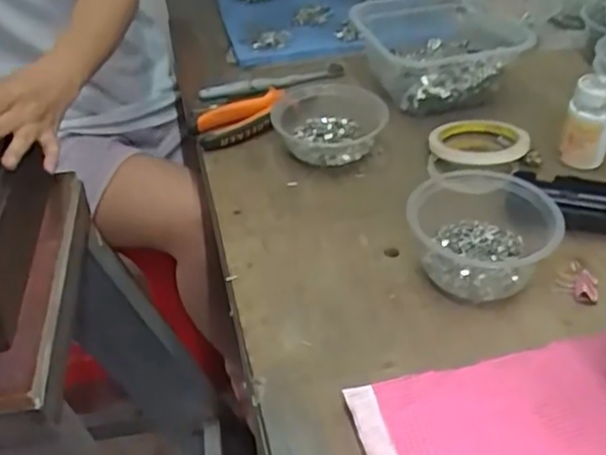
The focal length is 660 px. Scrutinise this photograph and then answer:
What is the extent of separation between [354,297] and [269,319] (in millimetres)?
71

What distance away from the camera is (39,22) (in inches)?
35.70

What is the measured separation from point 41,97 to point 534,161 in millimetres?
490

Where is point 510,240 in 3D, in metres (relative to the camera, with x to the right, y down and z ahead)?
(0.171, 0.011, 0.542)

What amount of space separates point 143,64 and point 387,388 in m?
0.730

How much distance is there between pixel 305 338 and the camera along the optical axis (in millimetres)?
496

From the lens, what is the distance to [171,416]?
1.046 metres

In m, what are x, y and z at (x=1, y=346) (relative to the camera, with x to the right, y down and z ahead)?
(-0.243, 0.096, 0.538)

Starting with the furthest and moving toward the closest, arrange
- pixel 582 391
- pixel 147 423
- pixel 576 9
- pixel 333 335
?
pixel 147 423
pixel 576 9
pixel 333 335
pixel 582 391

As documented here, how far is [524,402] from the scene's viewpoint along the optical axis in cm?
43.5

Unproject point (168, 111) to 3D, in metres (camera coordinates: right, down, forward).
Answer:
(-0.203, -0.175, 0.999)

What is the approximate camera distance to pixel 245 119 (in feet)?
2.245

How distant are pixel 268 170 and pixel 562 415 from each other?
14.12 inches

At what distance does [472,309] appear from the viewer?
51.3cm

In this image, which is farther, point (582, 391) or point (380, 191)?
point (380, 191)

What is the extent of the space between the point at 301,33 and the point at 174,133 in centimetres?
25.8

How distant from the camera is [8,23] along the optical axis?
0.839m

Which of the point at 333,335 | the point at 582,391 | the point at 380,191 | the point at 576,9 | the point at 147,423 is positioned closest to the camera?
the point at 582,391

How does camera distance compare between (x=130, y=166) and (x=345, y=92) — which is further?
(x=130, y=166)

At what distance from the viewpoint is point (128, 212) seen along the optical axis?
89.1cm

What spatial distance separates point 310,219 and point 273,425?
0.217 metres

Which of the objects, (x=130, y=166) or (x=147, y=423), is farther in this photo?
(x=147, y=423)

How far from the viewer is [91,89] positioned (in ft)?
2.976
